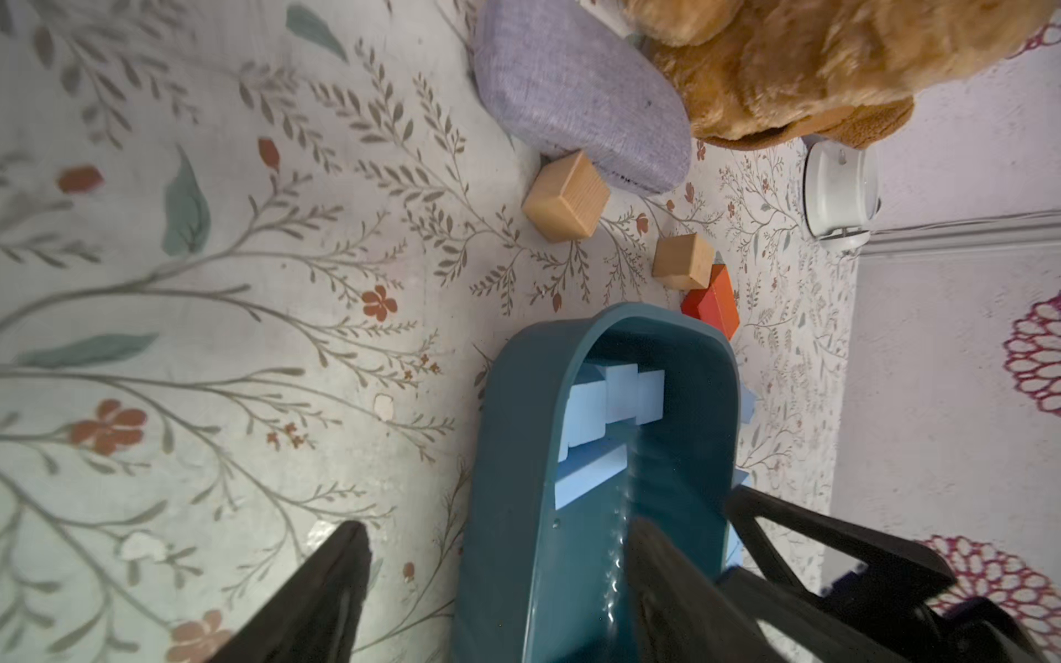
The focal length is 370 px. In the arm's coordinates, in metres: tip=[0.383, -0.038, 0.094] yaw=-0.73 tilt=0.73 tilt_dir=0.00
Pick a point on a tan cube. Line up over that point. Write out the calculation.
Tan cube: pixel (569, 194)
Going straight down, the gripper lands at: (398, 447)
Error right in the image: about 0.076 m
Error up in the image: about 0.111 m
Image right, in the arm's axes = (cos(yaw), sin(yaw)) = (cos(-0.73), sin(-0.73)) = (0.745, -0.667)
Image up, in the arm's axes = (-sin(yaw), cos(yaw)) = (0.667, 0.745)
Move = error right * image right + error up * image up = 0.076 * (0.745, -0.667) + 0.111 * (0.667, 0.745) = (0.131, 0.032) m
Goal = tip + move = (0.383, -0.038) + (0.131, 0.032) = (0.514, -0.006) m
Length of the move = sqrt(0.131^2 + 0.032^2) = 0.135 m
Already lined up (within 0.02 m)? 0.135 >= 0.02, so no
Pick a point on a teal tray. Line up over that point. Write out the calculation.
Teal tray: pixel (565, 572)
Going straight down, the gripper lands at: (398, 447)
Error right in the image: about 0.100 m
Error up in the image: about -0.088 m
Image right, in the arm's axes = (cos(yaw), sin(yaw)) = (cos(-0.73), sin(-0.73)) = (0.745, -0.667)
Image up, in the arm's axes = (-sin(yaw), cos(yaw)) = (0.667, 0.745)
Move = error right * image right + error up * image up = 0.100 * (0.745, -0.667) + (-0.088) * (0.667, 0.745) = (0.016, -0.132) m
Goal = tip + move = (0.383, -0.038) + (0.016, -0.132) = (0.399, -0.170) m
Length of the move = sqrt(0.016^2 + (-0.132)^2) = 0.133 m
Already lined up (within 0.02 m)? 0.133 >= 0.02, so no
